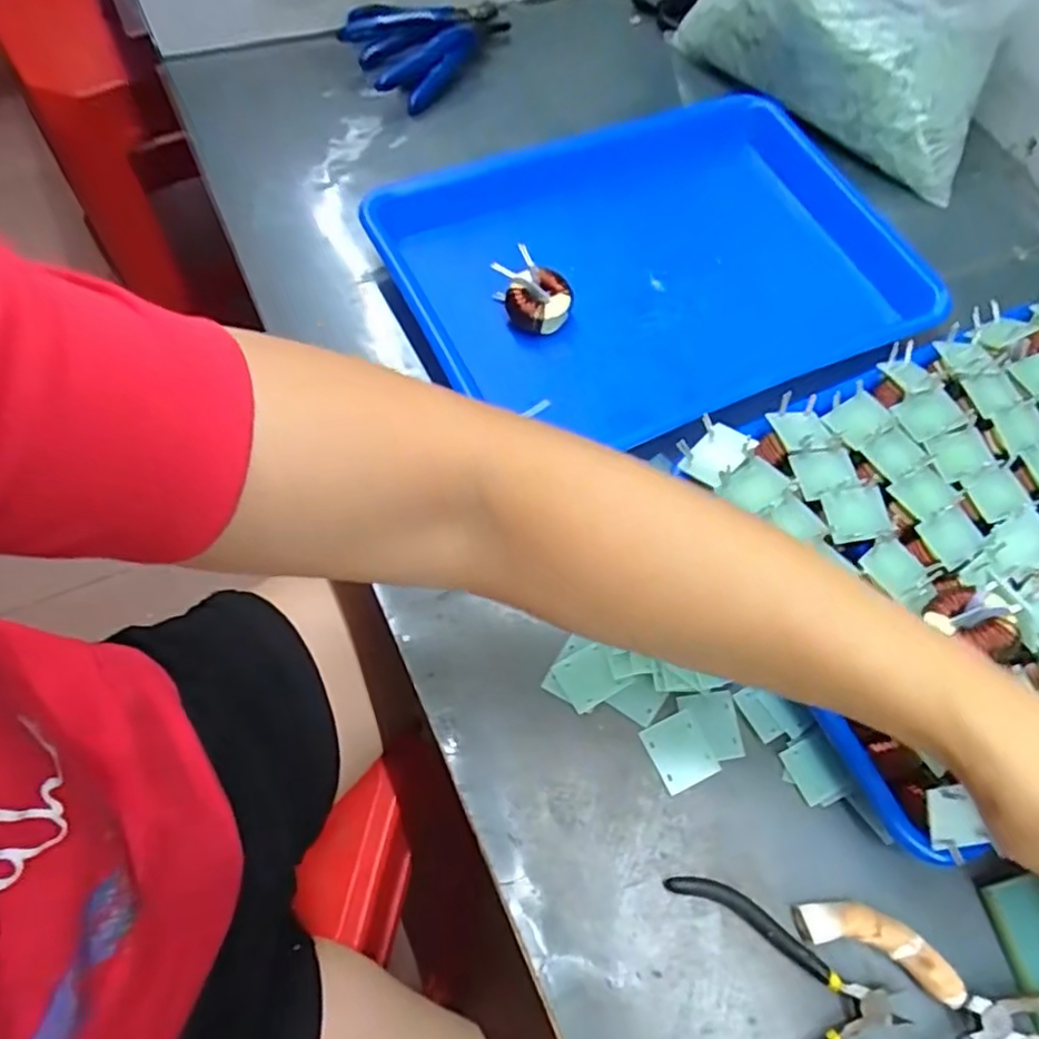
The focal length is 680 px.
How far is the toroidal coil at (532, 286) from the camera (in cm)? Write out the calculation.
Endpoints: (496, 262), (547, 335)
Real size ~ 5.7 cm
Apparent size = sqrt((547 - 496)**2 + (335 - 262)**2) = 89 px
Distance = focal length * real size / apparent size = 680 * 5.7 / 89 = 43.6 cm
